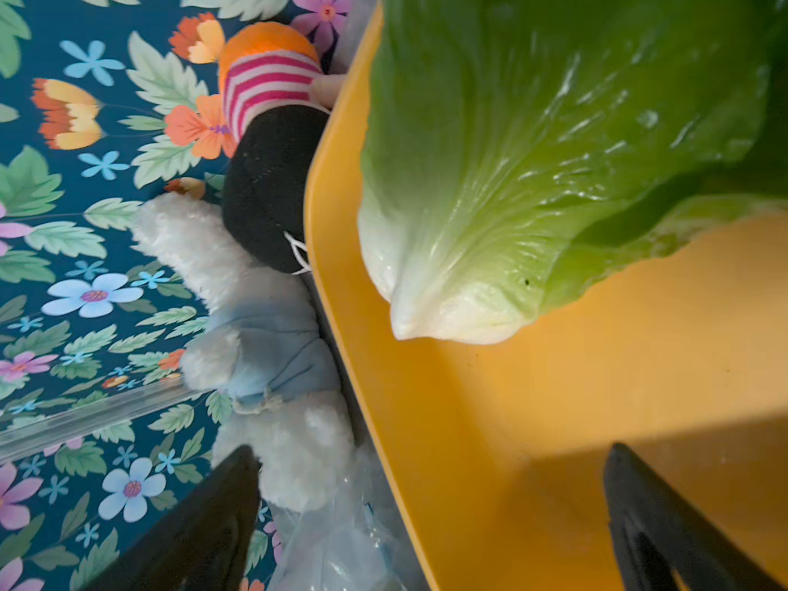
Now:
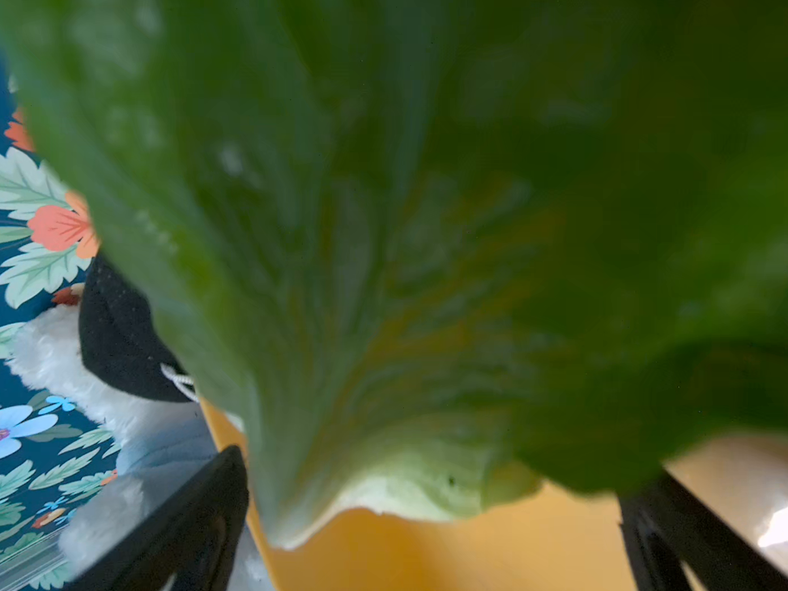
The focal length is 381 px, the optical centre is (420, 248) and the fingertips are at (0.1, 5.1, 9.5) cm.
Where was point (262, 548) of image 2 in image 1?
[352, 364]
